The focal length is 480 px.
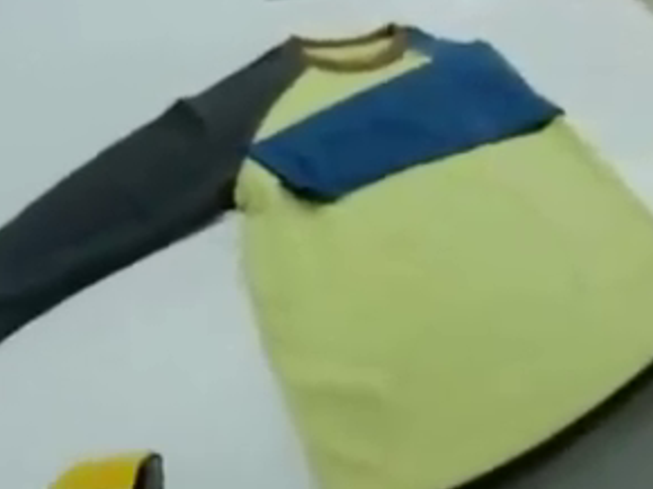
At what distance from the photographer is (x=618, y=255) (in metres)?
0.35

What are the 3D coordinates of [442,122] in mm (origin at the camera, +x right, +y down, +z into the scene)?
(105, -114, 425)

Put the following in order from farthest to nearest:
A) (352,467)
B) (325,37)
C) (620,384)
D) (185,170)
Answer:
1. (325,37)
2. (185,170)
3. (620,384)
4. (352,467)

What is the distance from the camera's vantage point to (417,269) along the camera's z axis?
0.33 meters

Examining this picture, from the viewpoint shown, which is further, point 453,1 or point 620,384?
point 453,1

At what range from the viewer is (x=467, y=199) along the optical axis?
1.228 feet

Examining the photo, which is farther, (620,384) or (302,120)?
(302,120)

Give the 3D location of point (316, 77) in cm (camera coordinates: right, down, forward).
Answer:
(-1.5, -16.5, 45.7)

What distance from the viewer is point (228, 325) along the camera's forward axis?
306mm

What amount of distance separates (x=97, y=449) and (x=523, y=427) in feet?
0.88

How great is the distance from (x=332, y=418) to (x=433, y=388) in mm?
66

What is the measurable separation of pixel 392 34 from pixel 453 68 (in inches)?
3.44

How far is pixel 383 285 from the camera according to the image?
12.83 inches

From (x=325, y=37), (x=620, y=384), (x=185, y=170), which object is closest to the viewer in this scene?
(x=620, y=384)

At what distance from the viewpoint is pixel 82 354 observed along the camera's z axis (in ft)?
0.94

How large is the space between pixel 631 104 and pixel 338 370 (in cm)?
48.9

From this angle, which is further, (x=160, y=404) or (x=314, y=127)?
(x=314, y=127)

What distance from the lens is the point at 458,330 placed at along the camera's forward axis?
307 millimetres

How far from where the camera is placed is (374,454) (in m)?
0.26

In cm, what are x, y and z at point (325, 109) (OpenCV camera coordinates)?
(-0.4, -12.3, 42.7)

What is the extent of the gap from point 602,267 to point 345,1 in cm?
45.5

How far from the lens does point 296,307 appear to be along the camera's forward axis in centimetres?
31.3

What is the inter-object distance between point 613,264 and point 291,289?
260 mm
